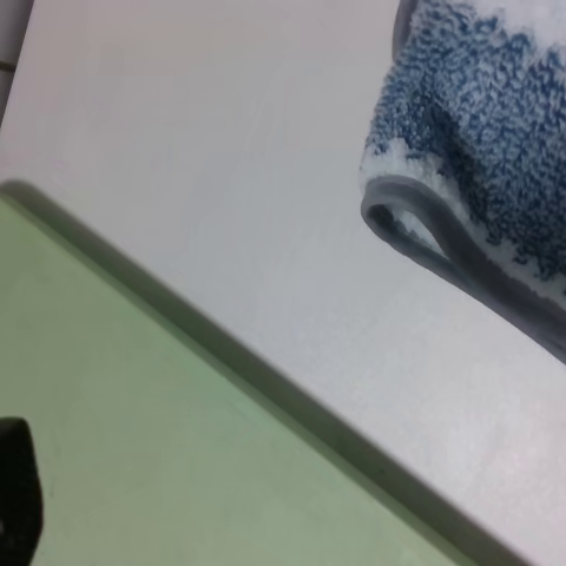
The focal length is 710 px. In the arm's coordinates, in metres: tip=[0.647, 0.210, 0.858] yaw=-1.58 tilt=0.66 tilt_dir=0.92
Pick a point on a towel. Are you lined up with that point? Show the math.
Towel: at (537, 324)
Where the gripper would land, going straight down: (501, 382)
Gap right in the picture: about 0.018 m
Gap up in the picture: about 0.019 m
Picture right, in the arm's axes = (cos(yaw), sin(yaw)) = (cos(-1.58), sin(-1.58)) = (-0.009, -1.000)
Picture up, in the arm's axes = (-sin(yaw), cos(yaw)) = (1.000, -0.009)
Move = gap right * picture right + gap up * picture up = 0.018 * (-0.009, -1.000) + 0.019 * (1.000, -0.009) = (0.019, -0.018) m
Target = tip + move = (0.647, 0.210) + (0.019, -0.018) = (0.666, 0.192) m
Length of the move = sqrt(0.019^2 + (-0.018)^2) = 0.026 m
Lined up (within 0.02 m)? 0.026 >= 0.02, so no
